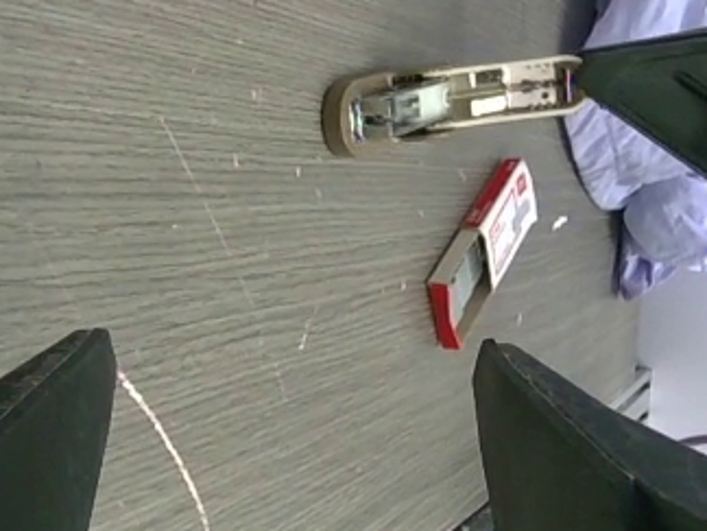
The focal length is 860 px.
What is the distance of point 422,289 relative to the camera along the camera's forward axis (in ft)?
1.242

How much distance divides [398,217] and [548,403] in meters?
0.246

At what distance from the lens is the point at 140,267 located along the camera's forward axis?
0.222 meters

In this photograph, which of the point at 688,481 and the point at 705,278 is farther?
the point at 705,278

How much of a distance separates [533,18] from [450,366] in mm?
209

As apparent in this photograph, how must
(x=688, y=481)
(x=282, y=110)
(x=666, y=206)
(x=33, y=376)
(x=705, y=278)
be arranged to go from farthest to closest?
(x=705, y=278)
(x=666, y=206)
(x=282, y=110)
(x=33, y=376)
(x=688, y=481)

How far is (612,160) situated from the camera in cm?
56.6

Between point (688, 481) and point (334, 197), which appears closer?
point (688, 481)

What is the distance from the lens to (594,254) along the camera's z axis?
0.649 m

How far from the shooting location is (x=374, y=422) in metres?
0.347

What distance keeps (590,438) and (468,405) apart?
0.345 metres

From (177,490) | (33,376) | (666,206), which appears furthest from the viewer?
(666,206)

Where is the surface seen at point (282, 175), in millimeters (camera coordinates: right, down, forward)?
(-23, -29, 277)

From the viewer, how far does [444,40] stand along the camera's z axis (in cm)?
38.1

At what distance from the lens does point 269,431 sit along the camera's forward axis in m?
0.281

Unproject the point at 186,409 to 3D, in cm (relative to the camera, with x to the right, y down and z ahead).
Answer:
(-4.8, 4.1, 24.3)

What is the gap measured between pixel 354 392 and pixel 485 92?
0.125 m

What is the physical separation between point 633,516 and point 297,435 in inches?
8.80

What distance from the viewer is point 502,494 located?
130 mm

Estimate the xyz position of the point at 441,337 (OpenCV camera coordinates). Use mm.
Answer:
(40, 33, 394)

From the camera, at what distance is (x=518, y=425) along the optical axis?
121 millimetres
